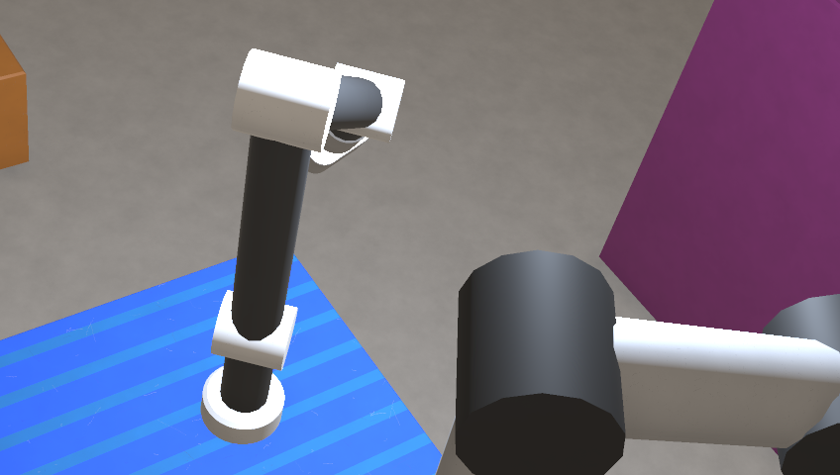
1. Which is closer: point (312, 57), point (202, 403)?
A: point (202, 403)
B: point (312, 57)
A
2. Tell me the distance between the camera and point (442, 361).
A: 435 centimetres
B: 238 centimetres
B
3. Which one is closer up, point (407, 294) or point (283, 297)?
A: point (283, 297)
B: point (407, 294)
A
